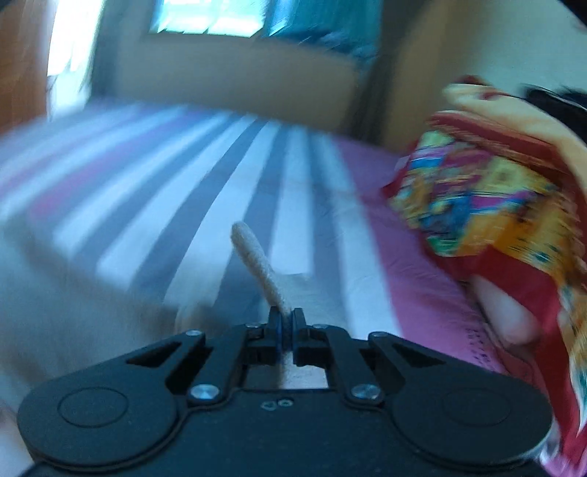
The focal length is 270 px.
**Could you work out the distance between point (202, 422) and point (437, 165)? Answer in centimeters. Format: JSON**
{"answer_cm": 64.0}

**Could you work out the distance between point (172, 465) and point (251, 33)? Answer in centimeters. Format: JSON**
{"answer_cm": 203.8}

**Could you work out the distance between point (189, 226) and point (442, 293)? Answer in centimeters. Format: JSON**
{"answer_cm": 38.3}

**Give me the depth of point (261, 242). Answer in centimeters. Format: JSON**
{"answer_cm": 35.4}

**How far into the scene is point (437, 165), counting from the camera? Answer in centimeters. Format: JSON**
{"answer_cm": 52.6}

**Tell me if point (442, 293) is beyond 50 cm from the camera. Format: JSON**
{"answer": false}

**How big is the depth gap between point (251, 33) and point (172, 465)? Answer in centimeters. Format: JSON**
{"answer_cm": 138.1}

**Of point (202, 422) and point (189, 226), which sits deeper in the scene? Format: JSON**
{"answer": "point (189, 226)"}

